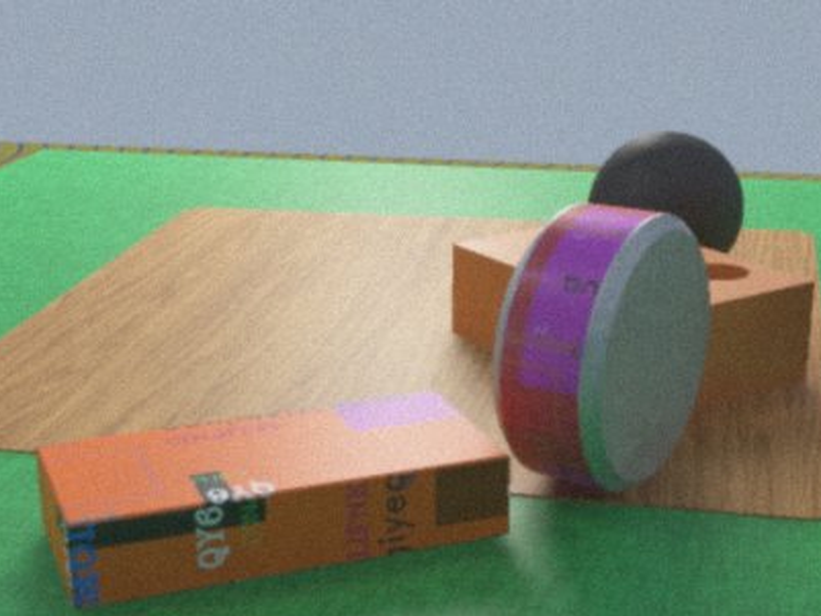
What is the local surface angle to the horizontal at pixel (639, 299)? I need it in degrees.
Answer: 90
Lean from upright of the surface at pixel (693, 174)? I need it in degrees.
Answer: 38
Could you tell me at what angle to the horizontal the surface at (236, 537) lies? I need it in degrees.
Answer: 90
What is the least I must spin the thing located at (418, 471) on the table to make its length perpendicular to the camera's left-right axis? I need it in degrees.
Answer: 69
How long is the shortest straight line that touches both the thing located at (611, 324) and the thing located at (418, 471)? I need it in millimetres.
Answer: 5
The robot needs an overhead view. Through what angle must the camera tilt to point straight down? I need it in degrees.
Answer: 72
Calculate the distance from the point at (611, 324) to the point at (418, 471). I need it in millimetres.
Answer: 68
